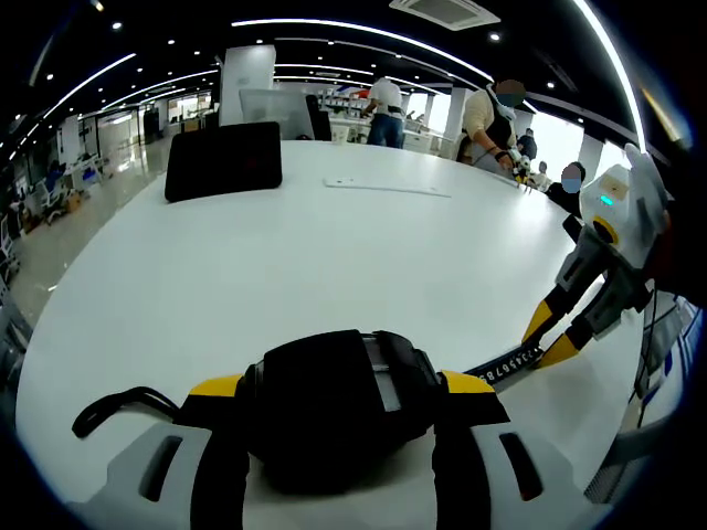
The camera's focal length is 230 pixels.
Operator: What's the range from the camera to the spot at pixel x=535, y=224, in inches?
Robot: I'd estimate 20.6 in.
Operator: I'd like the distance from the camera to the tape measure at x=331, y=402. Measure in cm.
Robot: It's 6.1 cm away.
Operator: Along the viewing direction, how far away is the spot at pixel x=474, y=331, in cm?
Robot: Roughly 20.0 cm from the viewpoint.
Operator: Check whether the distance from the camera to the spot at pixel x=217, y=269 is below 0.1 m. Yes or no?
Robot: no
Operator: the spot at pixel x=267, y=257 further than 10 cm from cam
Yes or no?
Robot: yes
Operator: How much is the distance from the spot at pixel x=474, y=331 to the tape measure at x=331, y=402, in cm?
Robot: roughly 19.0 cm
